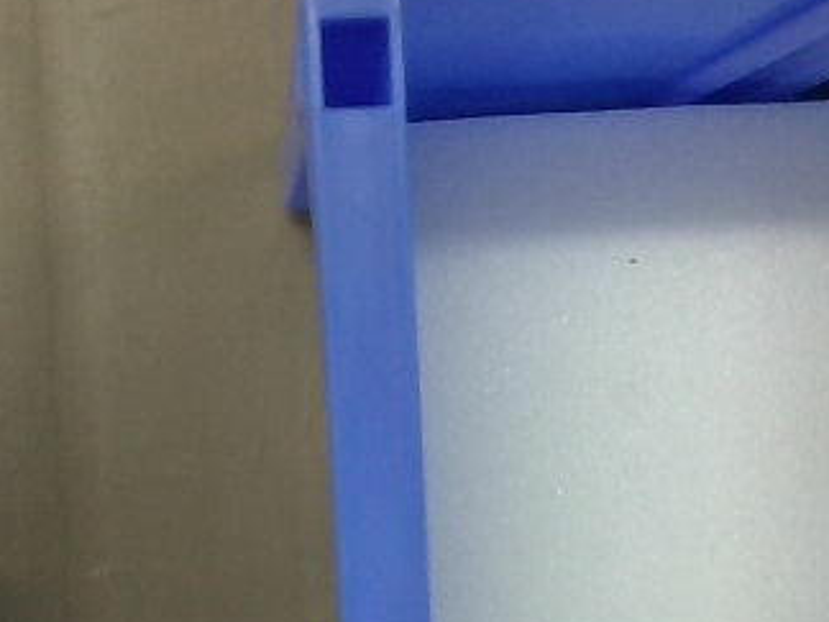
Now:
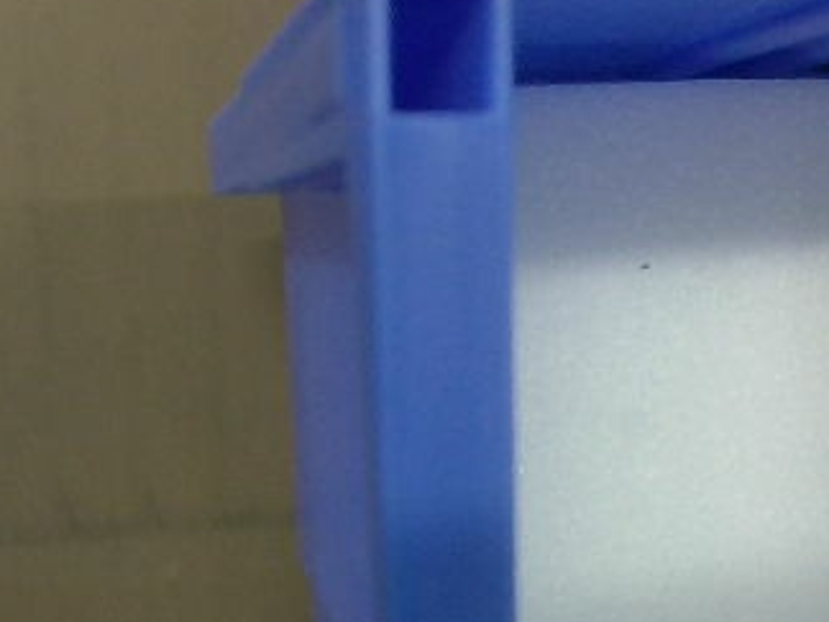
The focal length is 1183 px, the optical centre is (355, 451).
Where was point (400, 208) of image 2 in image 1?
moved
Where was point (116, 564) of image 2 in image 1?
out of view
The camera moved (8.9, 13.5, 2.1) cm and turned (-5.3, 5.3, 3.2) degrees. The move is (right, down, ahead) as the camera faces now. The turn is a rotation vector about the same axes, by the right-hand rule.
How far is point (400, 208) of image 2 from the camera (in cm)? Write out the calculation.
Match in image 1: it moved, so can't triangulate
Estimated depth: about 9.1 cm
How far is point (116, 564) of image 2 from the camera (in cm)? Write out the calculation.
Match in image 1: out of view, so can't triangulate
Estimated depth: about 29.0 cm
